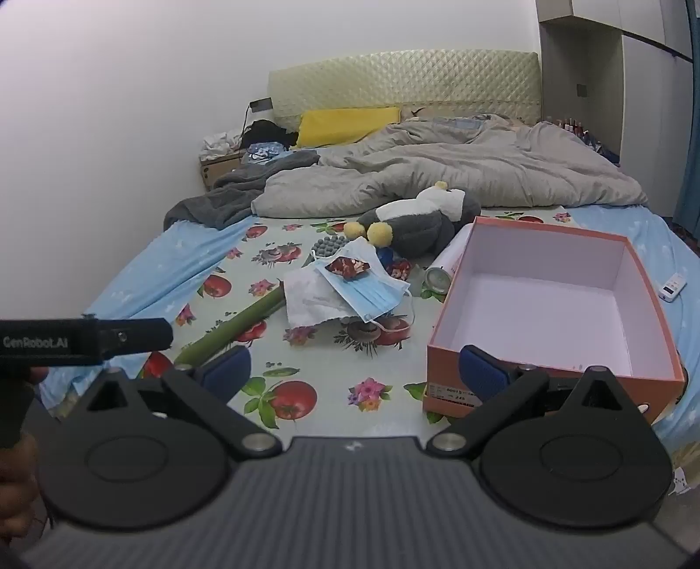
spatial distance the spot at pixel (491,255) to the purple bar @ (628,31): not visible
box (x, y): (442,363)
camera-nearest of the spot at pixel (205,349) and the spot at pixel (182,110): the spot at pixel (205,349)
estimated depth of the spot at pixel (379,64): 1759 millimetres
